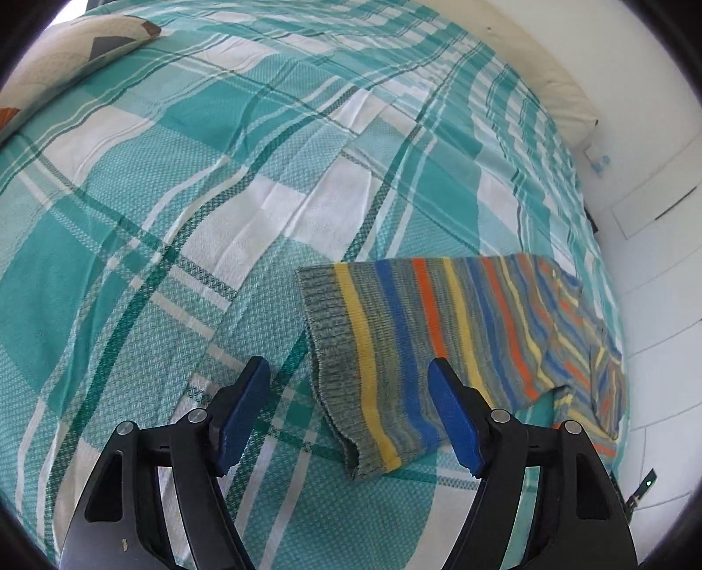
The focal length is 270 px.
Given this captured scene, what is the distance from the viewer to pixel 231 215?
0.124 metres

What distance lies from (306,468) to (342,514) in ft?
0.101

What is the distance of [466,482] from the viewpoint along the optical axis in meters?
0.120

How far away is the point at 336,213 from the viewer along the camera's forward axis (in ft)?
0.504

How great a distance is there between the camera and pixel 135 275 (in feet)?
0.301

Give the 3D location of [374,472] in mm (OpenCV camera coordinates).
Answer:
(13, 85, 105)

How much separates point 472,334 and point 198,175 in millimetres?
195

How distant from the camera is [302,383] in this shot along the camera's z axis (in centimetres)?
11.1

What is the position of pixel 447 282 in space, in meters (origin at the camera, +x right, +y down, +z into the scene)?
(0.066, -0.005, 0.168)

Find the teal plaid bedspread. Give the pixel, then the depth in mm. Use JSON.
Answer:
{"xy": [175, 197], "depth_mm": 112}

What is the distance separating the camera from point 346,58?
0.969ft

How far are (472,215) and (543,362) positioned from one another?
15.3 cm

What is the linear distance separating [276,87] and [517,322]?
0.288 m

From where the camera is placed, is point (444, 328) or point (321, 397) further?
point (444, 328)

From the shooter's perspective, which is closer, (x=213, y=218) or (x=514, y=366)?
(x=213, y=218)

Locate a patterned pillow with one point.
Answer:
(66, 61)

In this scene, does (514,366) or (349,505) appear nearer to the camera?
(349,505)

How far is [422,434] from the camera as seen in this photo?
0.123 meters

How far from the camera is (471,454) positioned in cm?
6.4

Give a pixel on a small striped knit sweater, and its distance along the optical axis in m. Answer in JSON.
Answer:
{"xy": [438, 324], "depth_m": 0.155}
